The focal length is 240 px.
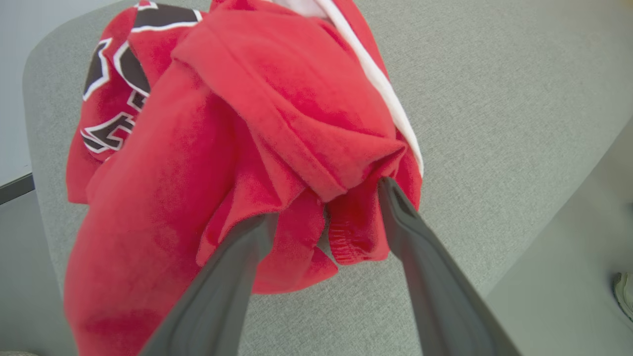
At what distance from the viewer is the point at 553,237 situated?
0.533 metres

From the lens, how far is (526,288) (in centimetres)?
48.1

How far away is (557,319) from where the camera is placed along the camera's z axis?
0.465 meters

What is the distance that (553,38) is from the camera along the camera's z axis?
0.268 metres

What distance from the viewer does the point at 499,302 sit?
46.8cm

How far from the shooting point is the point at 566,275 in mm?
499

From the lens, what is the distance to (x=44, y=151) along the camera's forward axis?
0.214 meters
